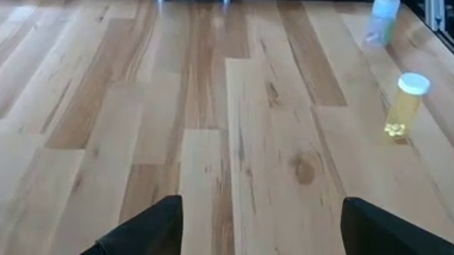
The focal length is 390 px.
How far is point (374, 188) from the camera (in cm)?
33.4
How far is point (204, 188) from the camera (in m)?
0.326
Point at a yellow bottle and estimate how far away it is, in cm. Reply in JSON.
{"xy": [414, 84], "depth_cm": 35.0}
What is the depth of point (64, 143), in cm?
35.9
